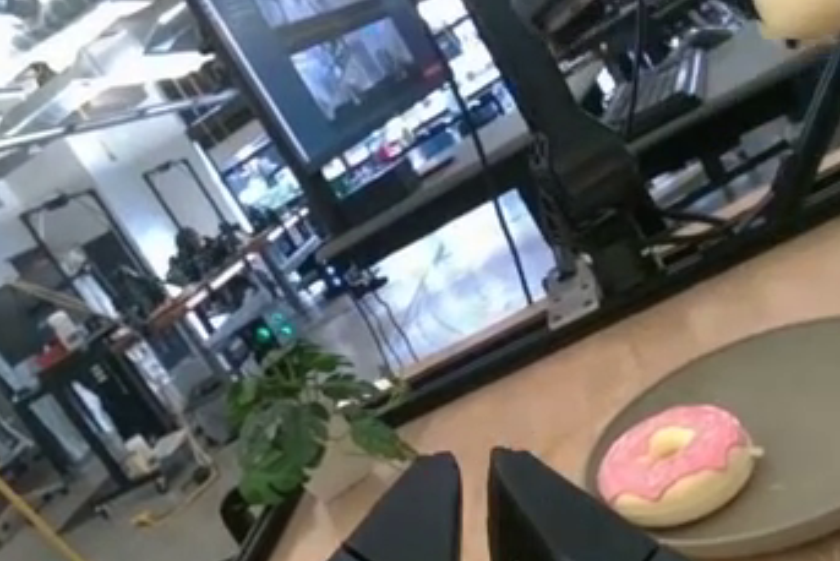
What is the Euclidean distance from the gripper fingertips to the grey plate @ (838, 385)?
Answer:
0.397m in a straight line.
From the camera, how far is the pink iced donut @ (682, 459)?
Answer:
I'd estimate 0.411m.
Estimate the left/right move needed to align the gripper with the pink iced donut @ (682, 459).
Answer:
Just about 0.140m to the right.
